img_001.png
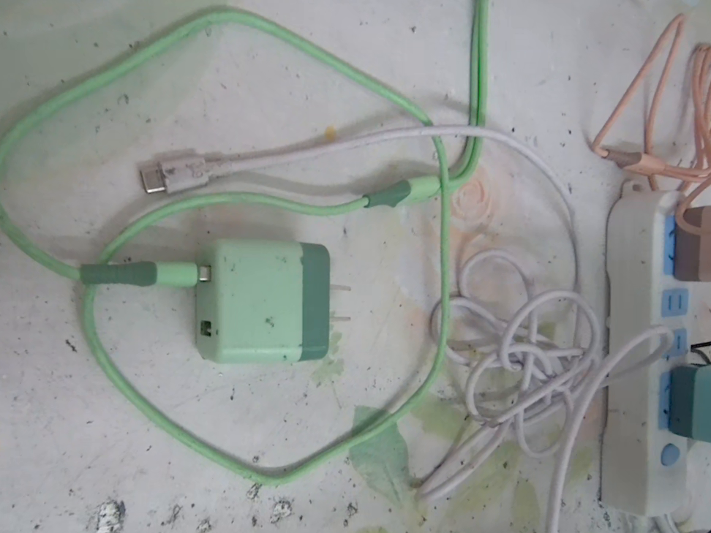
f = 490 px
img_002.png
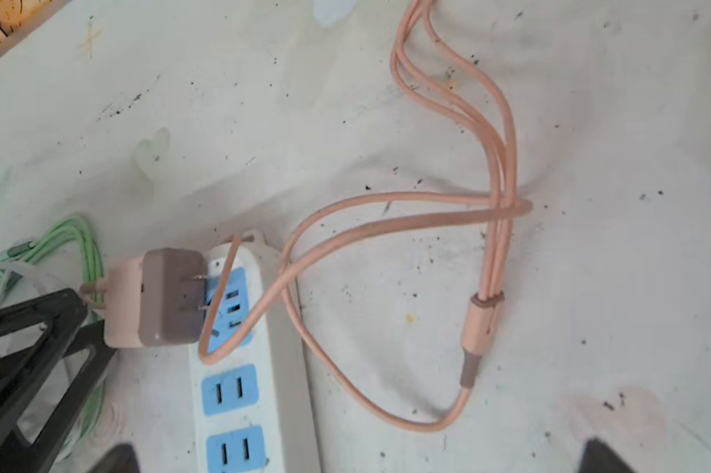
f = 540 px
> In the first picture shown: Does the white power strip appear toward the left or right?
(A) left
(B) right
B
